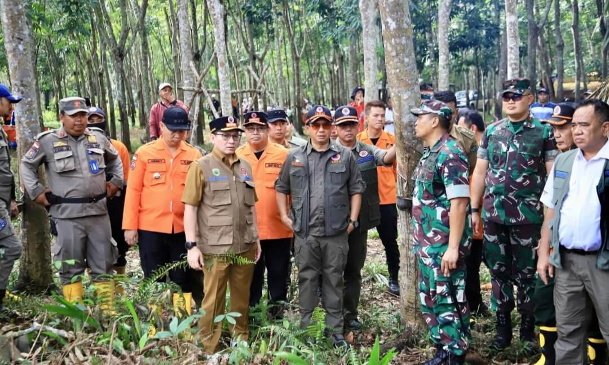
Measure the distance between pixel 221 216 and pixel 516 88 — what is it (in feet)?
8.54

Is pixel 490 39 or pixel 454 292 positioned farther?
pixel 490 39

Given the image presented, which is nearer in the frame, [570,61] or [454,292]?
[454,292]

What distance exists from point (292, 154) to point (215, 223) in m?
0.91

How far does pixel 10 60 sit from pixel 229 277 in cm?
312

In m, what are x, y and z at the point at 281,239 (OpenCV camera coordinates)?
(-0.21, 0.53, 4.89)

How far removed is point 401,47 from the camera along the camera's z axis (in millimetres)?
4312

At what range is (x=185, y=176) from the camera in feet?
15.6

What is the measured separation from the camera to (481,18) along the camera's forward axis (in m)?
24.8

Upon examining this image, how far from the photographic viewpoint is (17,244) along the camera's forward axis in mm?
4336

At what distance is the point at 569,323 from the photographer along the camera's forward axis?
3.45 metres

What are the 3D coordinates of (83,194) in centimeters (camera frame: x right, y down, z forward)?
(-194, 10, 464)

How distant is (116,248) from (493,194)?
3.40m

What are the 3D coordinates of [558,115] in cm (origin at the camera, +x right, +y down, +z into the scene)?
(192, -51, 402)

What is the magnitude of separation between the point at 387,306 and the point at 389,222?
0.93 metres

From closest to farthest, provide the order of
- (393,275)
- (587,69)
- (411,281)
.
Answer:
(411,281)
(393,275)
(587,69)

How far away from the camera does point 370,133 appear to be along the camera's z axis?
19.4 feet

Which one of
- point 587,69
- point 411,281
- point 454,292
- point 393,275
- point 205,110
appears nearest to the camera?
point 454,292

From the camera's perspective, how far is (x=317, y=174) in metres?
4.46

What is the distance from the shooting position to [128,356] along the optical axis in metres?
2.94

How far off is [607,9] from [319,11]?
13.1 meters

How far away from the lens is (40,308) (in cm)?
378

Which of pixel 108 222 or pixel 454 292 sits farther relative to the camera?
pixel 108 222
